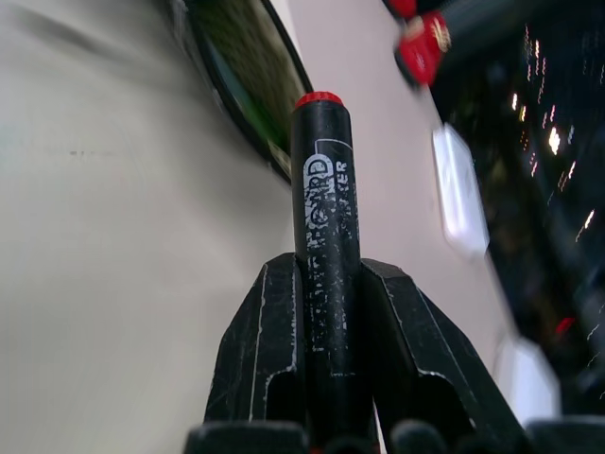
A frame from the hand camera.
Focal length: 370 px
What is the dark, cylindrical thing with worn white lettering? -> A marker pen
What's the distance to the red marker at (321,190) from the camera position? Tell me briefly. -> The depth is 3.7 in.
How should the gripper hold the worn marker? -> Firmly around its barrel
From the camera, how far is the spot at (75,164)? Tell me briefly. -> Maybe 6.2 in.
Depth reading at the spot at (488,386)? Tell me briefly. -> Somewhere near 2.3 in.
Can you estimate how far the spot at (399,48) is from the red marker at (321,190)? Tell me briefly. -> Estimated: 23.7 in.
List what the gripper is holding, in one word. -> Marker
